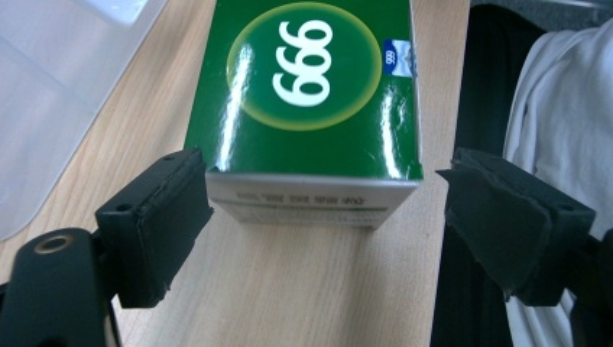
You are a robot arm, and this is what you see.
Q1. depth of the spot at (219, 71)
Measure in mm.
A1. The spot at (219, 71) sits 98 mm from the camera.

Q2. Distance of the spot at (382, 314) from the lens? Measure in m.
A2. From the lens, the spot at (382, 314) is about 0.149 m away.

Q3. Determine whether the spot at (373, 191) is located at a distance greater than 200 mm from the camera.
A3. nope

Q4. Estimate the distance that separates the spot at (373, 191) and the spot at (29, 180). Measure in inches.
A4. The estimated distance from the spot at (29, 180) to the spot at (373, 191) is 7.9 in.

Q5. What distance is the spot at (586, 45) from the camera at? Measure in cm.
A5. Looking through the camera, the spot at (586, 45) is about 20.7 cm away.

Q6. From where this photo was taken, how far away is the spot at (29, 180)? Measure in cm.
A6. Along the camera's viewing axis, the spot at (29, 180) is 18.3 cm out.

